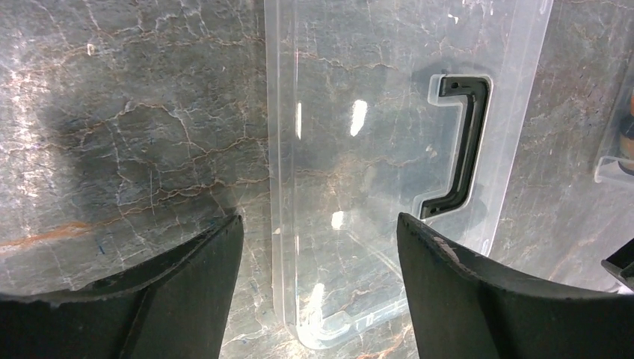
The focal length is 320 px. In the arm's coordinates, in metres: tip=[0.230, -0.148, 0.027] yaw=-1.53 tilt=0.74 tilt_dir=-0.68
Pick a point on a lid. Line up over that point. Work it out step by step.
Lid: pixel (401, 76)
Where the gripper would land: (297, 204)
Gap right in the picture ~ 0.065 m
Gap up in the picture ~ 0.061 m
Picture right, in the arm's axes = (cos(yaw), sin(yaw)) = (cos(-1.53), sin(-1.53)) = (0.041, -0.999)
Picture up, in the arm's axes = (-sin(yaw), cos(yaw)) = (0.999, 0.041)
Move = gap right * picture right + gap up * picture up = 0.065 * (0.041, -0.999) + 0.061 * (0.999, 0.041) = (0.064, -0.062) m
Target = tip + move = (0.230, -0.148) + (0.064, -0.062) = (0.294, -0.210) m
Length of the move = sqrt(0.064**2 + (-0.062)**2) = 0.089 m
Lined up to begin with (within 0.02 m)? 0.089 >= 0.02, so no
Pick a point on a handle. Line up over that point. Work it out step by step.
Handle: pixel (456, 86)
Where the gripper would land: (297, 204)
Gap right in the picture ~ 0.110 m
Gap up in the picture ~ 0.055 m
Picture right, in the arm's axes = (cos(yaw), sin(yaw)) = (cos(-1.53), sin(-1.53)) = (0.041, -0.999)
Picture up, in the arm's axes = (-sin(yaw), cos(yaw)) = (0.999, 0.041)
Move = gap right * picture right + gap up * picture up = 0.110 * (0.041, -0.999) + 0.055 * (0.999, 0.041) = (0.059, -0.108) m
Target = tip + move = (0.230, -0.148) + (0.059, -0.108) = (0.289, -0.256) m
Length of the move = sqrt(0.059**2 + (-0.108)**2) = 0.123 m
Lined up to begin with (within 0.02 m)? 0.123 >= 0.02, so no
